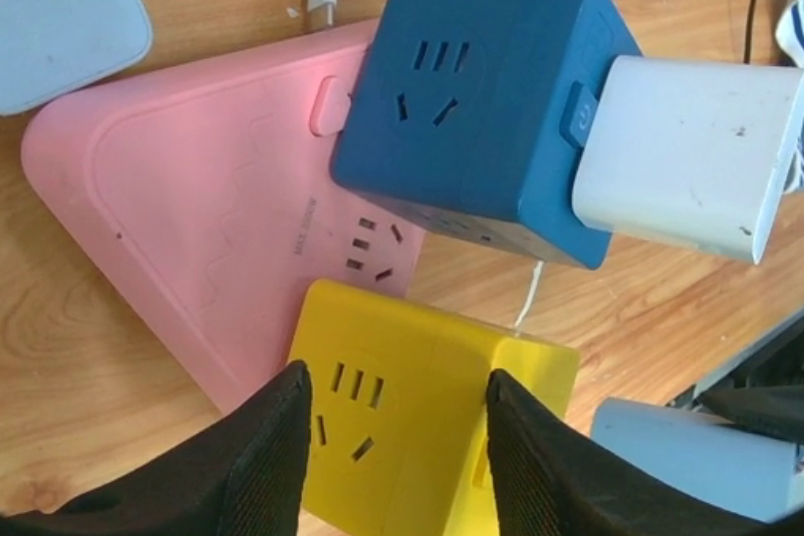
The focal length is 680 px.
Sweeping the yellow cube at pixel <403, 359> away from the white charger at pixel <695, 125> means moving it which way in the image, right or left?
Left.
After a horizontal flip of the image, would the yellow cube at pixel <403, 359> sit on the left side of the white charger?
No.
